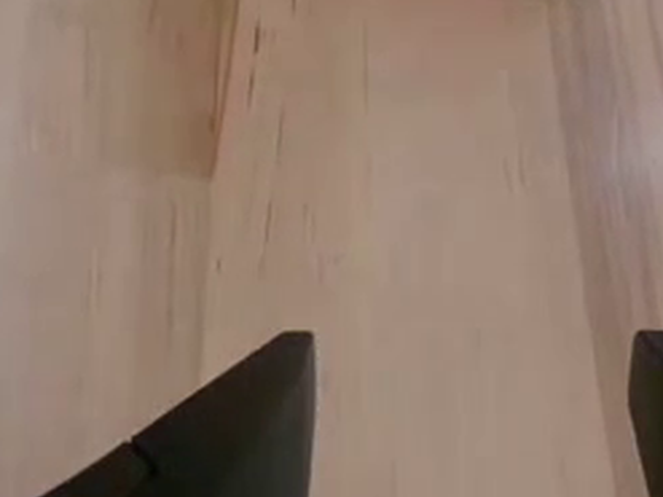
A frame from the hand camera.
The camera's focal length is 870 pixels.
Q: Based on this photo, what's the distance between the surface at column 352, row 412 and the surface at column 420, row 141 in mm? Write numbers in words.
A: eighty-two millimetres
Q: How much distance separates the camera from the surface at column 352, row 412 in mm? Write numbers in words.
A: two hundred six millimetres
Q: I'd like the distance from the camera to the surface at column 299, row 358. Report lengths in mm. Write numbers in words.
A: ninety-seven millimetres
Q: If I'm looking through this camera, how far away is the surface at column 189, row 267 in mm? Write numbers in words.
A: two hundred five millimetres
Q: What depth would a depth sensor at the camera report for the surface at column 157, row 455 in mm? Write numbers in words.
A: seventy-three millimetres
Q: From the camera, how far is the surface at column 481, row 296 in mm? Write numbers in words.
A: two hundred thirty-four millimetres
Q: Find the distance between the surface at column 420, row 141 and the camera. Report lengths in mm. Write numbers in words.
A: two hundred forty-seven millimetres
